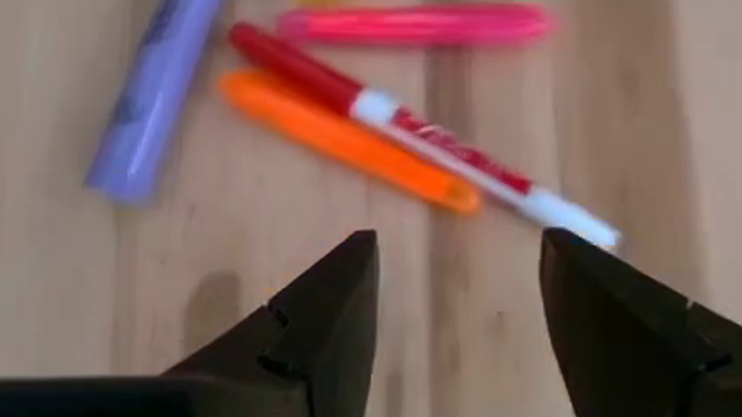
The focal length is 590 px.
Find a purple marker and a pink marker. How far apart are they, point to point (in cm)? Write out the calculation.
Purple marker: pixel (138, 133), depth ≈ 17.1 cm
Pink marker: pixel (500, 24), depth ≈ 19.2 cm
Gap in the image plane ≈ 11.6 cm
Depth gap = 19.2 - 17.1 = 2.1 cm
Total distance = √(gap in the image plane² + depth gap²) = √(11.6² + 2.1²) = 11.8 cm
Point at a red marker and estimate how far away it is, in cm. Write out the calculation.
Location: (353, 99)
Opposite edges: (230, 30), (616, 243)
Apparent span = √((616 - 230)² + (243 - 30)²) = 441 px
True span ≈ 14.0 cm
Distance = focal length · true span / apparent span = 590 · 14.0 / 441 = 18.7 cm
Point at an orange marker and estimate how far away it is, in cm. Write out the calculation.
Location: (266, 99)
Opposite edges: (224, 75), (473, 210)
Apparent span = √((473 - 224)² + (210 - 75)²) = 283 px
True span ≈ 8.9 cm
Distance = focal length · true span / apparent span = 590 · 8.9 / 283 = 18.6 cm
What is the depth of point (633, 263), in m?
0.18
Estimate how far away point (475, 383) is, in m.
0.17
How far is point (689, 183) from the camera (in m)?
0.19
